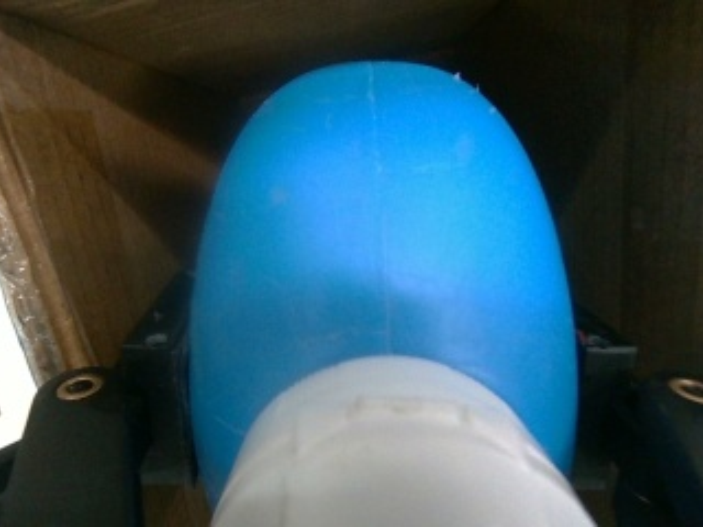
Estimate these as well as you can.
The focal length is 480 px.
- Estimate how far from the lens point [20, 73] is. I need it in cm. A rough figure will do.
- around 7 cm
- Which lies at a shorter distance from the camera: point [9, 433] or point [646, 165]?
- point [646, 165]
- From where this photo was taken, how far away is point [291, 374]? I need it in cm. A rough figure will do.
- around 7 cm
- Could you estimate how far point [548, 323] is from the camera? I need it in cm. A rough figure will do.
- around 8 cm
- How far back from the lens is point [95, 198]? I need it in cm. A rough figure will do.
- around 8 cm
